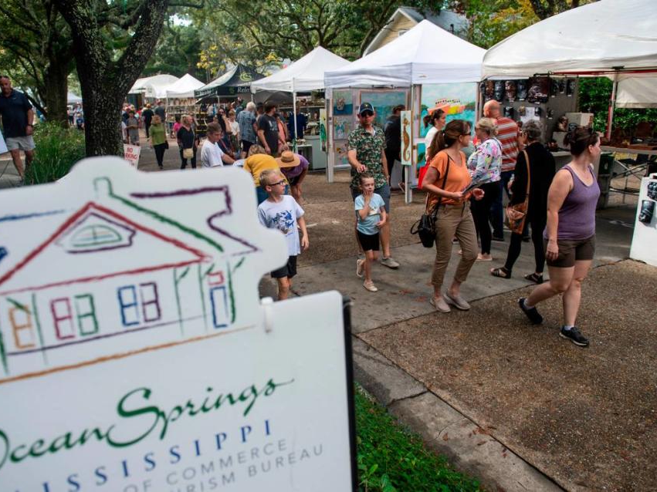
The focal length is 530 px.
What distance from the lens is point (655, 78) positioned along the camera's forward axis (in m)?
10.1

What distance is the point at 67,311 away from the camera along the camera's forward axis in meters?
1.19

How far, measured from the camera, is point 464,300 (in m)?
5.37

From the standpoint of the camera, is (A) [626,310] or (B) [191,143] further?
(B) [191,143]

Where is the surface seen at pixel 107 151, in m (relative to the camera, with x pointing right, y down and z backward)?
(-2.90, -1.24, -6.85)

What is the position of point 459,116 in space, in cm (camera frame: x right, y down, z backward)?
(264, -261, -1076)

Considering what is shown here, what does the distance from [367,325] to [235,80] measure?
61.0 feet

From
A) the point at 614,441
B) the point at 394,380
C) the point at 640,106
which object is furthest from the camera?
the point at 640,106

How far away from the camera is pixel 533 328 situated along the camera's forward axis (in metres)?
4.77

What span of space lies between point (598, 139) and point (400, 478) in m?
2.91

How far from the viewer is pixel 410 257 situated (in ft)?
22.5

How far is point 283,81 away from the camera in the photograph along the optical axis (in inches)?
543

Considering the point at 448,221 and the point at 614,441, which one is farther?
the point at 448,221

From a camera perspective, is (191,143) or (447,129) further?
(191,143)

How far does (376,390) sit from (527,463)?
1.12 meters

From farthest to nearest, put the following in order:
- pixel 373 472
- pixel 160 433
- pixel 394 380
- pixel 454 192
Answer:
1. pixel 454 192
2. pixel 394 380
3. pixel 373 472
4. pixel 160 433

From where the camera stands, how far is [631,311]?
5.11 metres

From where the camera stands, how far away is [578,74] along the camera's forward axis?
950cm

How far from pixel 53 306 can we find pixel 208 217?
0.40 m

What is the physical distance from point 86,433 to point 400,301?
4.35 m

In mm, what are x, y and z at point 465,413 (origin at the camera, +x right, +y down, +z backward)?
(911, 1115, -3544)

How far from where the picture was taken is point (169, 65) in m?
52.6

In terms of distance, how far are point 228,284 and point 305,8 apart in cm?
2561
